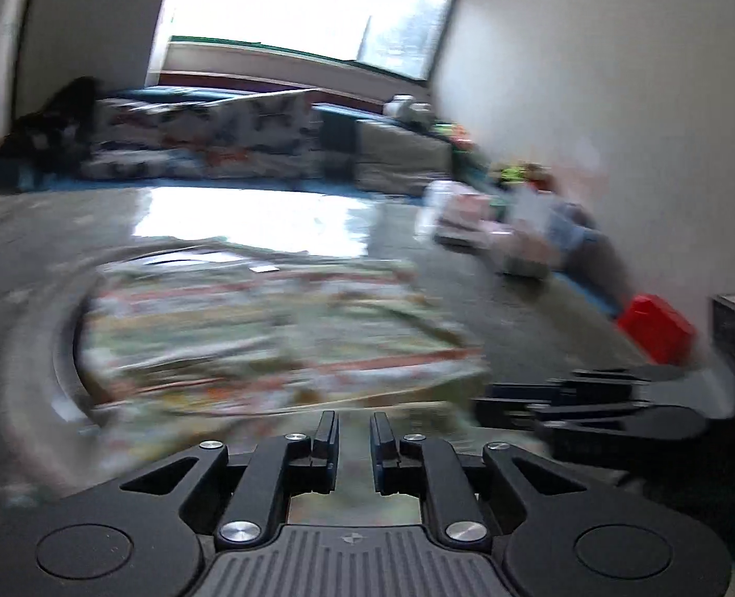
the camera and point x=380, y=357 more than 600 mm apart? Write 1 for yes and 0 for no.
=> 0
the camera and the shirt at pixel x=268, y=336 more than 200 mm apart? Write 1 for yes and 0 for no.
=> 1
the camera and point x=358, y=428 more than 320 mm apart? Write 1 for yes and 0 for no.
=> 0
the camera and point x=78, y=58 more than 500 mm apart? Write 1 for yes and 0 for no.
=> 1
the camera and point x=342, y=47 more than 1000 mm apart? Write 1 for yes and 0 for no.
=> 1
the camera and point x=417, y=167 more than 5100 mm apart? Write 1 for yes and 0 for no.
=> 0
